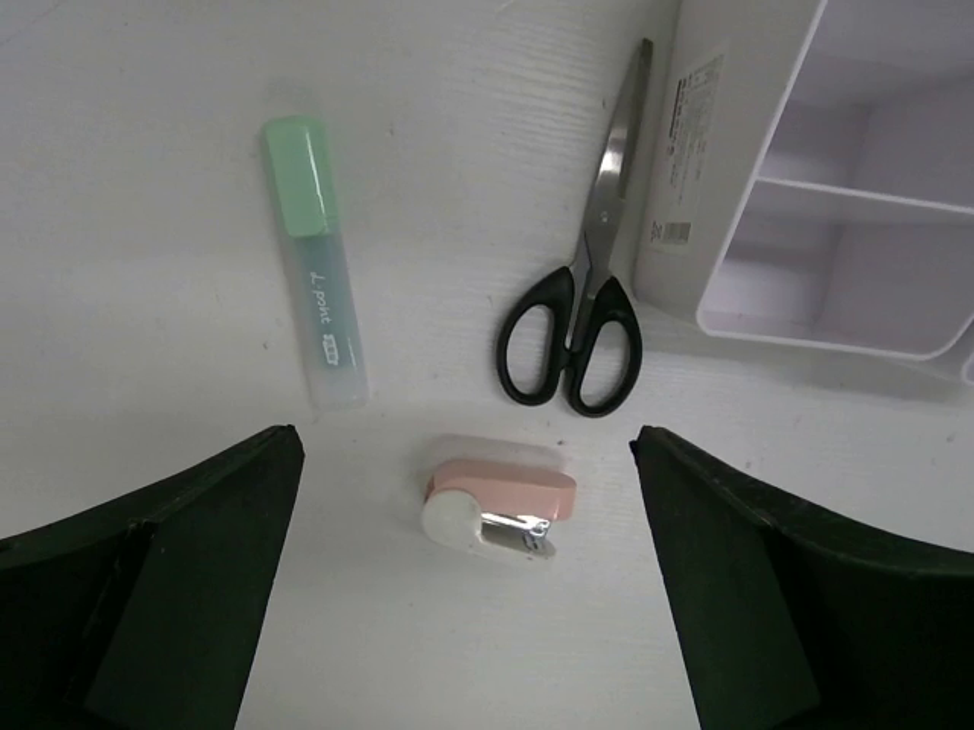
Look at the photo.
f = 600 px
Question: If the black-handled scissors were removed, would the number of items to the left of the gripper, from the camera's view, go down?
A) yes B) no
Answer: B) no

Question: Sorting by position in the frame with the highest in the image listed first, which of the white-pink stapler or the black-handled scissors comes first?
A) the white-pink stapler B) the black-handled scissors
Answer: B) the black-handled scissors

Question: Moving your eyes downward from the top of the picture, which do you hit first: the black-handled scissors or the white-pink stapler?
A) the black-handled scissors B) the white-pink stapler
Answer: A) the black-handled scissors

